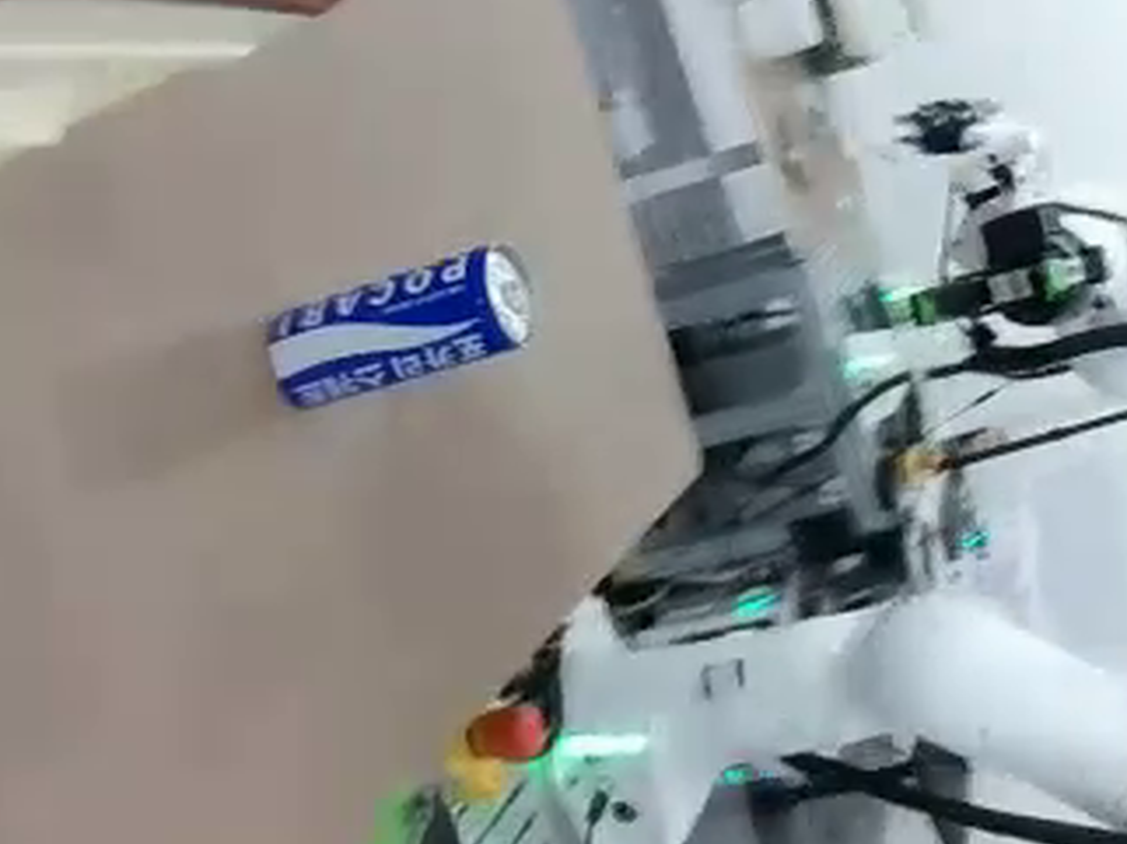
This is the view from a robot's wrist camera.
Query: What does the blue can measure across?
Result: I'd put it at 0.050 m.
